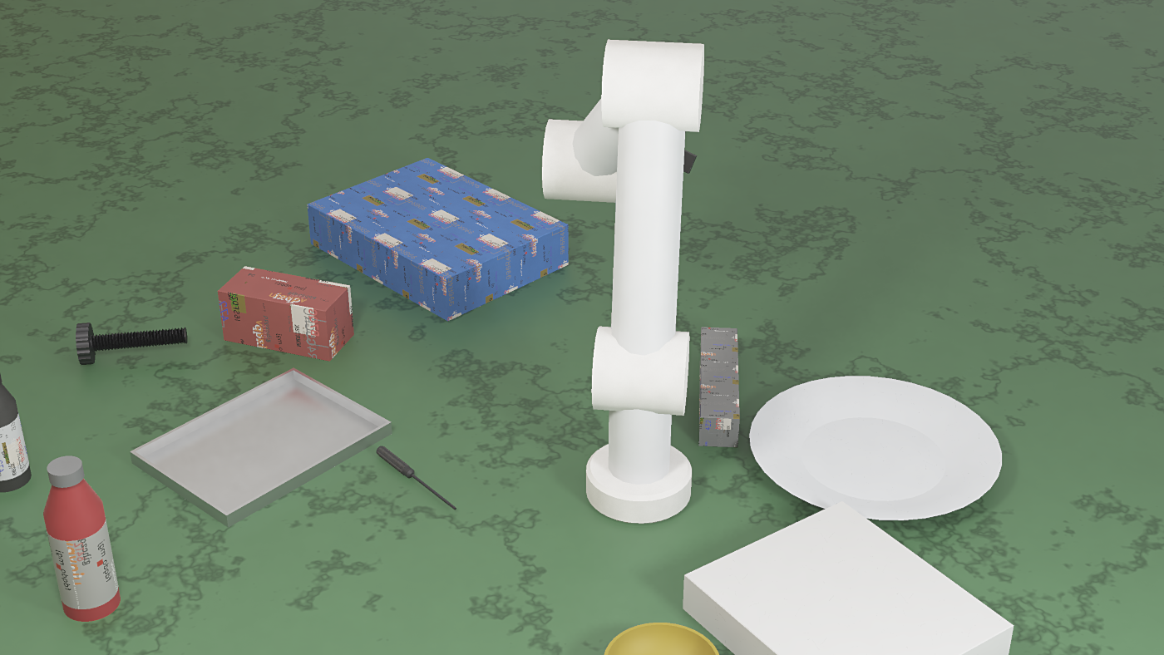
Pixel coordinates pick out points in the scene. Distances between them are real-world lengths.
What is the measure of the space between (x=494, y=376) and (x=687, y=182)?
56.2 cm

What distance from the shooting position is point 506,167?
2.334 metres

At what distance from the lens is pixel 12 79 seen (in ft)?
8.563

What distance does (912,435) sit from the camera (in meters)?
1.754

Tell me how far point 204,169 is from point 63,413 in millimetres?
619

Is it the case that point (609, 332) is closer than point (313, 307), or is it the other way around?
point (609, 332)

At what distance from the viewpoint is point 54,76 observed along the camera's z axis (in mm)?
2619

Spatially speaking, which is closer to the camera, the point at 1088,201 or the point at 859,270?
the point at 859,270

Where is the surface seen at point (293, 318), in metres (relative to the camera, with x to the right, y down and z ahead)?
(-0.331, -0.010, 1.874)

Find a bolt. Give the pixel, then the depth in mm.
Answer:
[121,340], 1872 mm

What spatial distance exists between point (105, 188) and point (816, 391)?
1.070m

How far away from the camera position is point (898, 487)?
1.675 metres

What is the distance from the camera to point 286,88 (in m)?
2.580

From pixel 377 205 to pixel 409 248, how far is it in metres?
0.126

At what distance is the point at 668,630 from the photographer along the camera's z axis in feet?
4.779

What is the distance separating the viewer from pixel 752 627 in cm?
143.6

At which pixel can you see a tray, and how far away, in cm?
[260,445], 173.8 cm

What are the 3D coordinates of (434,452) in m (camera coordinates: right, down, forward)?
(-0.157, 0.133, 1.733)

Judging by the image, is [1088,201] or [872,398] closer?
[872,398]
